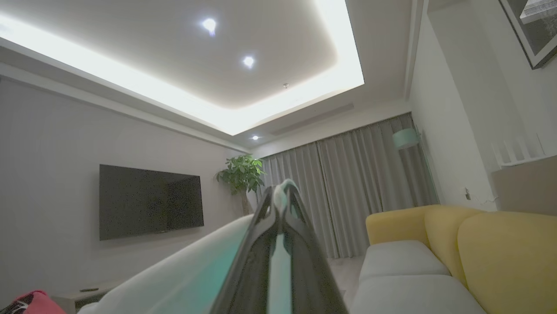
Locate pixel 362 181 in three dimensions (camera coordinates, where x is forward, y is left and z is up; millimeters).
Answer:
(3372, -1308, -99)

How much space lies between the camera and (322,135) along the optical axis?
3.675m

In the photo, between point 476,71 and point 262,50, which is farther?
point 262,50

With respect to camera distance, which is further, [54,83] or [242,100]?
[242,100]

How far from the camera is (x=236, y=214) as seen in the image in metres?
3.539

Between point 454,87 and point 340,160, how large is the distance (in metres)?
2.150

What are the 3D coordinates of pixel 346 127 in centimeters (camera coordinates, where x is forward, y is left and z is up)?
(350.9, -109.8, 77.2)

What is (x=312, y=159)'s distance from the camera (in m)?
3.756

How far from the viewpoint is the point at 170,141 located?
2.844 metres

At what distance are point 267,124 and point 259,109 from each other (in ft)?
0.879

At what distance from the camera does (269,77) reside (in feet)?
8.720

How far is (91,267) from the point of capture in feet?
5.977

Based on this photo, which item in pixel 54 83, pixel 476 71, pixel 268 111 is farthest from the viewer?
pixel 268 111

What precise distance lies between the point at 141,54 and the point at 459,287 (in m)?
2.980

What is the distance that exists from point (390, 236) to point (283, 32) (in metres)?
2.409

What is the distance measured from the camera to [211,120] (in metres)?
3.204

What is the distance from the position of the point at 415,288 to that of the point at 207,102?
118.02 inches

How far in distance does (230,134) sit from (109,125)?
1.674 m

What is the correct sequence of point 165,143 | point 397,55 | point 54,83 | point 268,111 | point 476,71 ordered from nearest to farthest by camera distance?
point 476,71 < point 54,83 < point 397,55 < point 165,143 < point 268,111

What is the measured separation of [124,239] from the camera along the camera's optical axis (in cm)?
210.6

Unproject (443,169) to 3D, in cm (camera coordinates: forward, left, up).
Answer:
(226.1, -175.3, 5.4)

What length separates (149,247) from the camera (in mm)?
2285

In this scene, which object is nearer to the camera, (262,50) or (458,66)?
(458,66)
